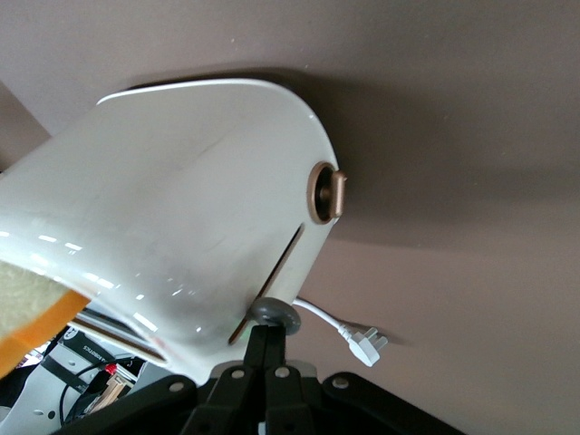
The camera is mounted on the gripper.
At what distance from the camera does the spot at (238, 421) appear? About 9.3 centimetres.
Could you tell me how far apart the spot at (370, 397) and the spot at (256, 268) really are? approx 8.8 centimetres
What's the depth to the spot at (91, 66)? Its depth is about 29.4 centimetres.
